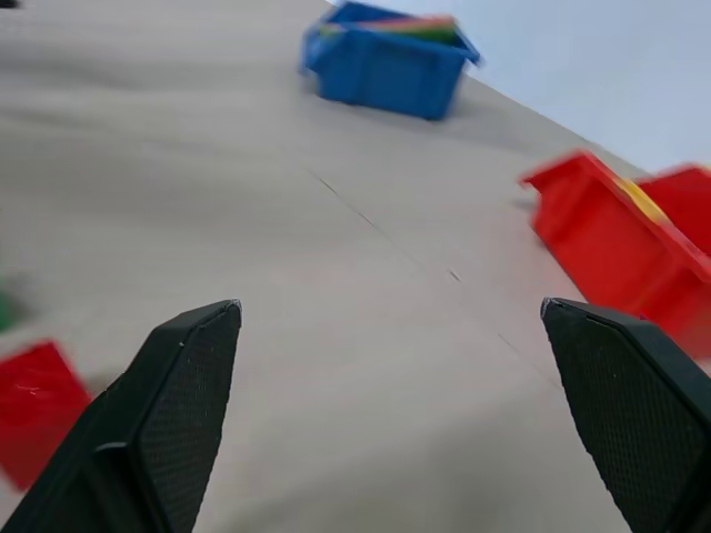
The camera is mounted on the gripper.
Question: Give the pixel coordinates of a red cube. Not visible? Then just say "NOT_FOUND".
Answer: (34, 402)

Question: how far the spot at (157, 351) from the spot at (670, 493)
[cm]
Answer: approximately 7.8 centimetres

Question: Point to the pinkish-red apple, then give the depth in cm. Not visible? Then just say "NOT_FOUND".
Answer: NOT_FOUND

